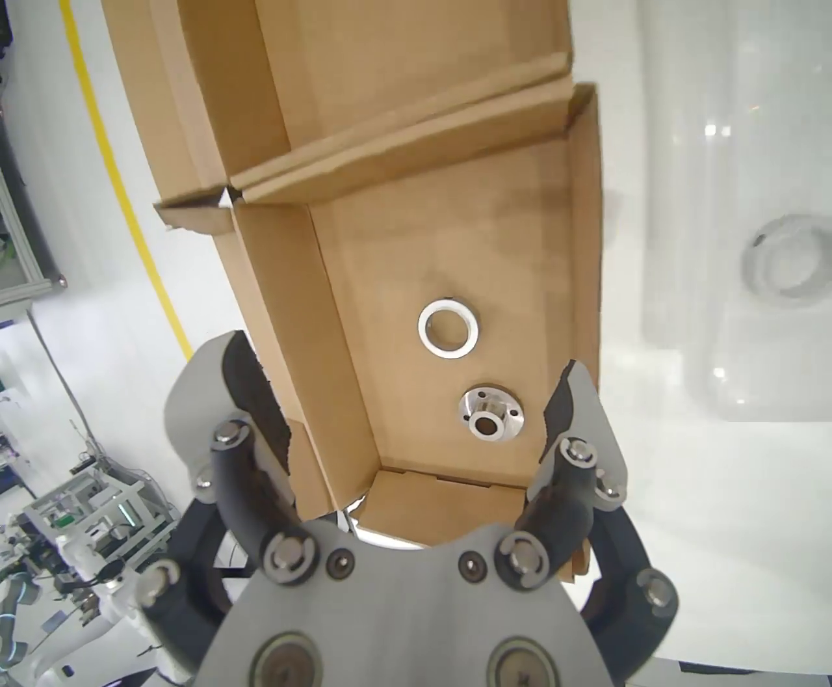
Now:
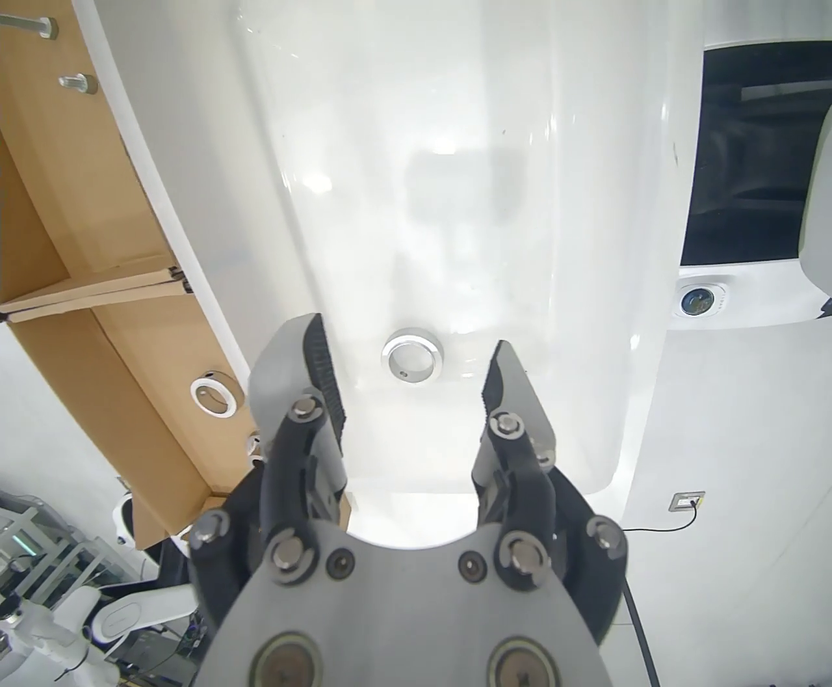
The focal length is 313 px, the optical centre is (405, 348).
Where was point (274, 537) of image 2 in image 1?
on the gripper
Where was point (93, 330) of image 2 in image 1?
[310, 241]
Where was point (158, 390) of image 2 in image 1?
[361, 326]
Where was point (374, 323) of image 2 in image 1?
[741, 209]
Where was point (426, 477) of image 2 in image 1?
[725, 468]
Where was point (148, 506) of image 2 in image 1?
[323, 467]
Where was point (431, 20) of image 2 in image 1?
out of view
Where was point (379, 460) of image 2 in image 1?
[661, 437]
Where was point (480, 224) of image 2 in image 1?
out of view
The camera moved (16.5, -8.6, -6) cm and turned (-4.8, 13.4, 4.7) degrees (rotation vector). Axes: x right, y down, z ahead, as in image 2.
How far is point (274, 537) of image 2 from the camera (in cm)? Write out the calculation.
Same point in image 1: it moves with the camera, so can't triangulate
Depth ≈ 6.1 cm
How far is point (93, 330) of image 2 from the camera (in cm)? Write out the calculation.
Same point in image 1: (310, 241)
Lens distortion: too large to triangulate
Depth ≈ 29.6 cm
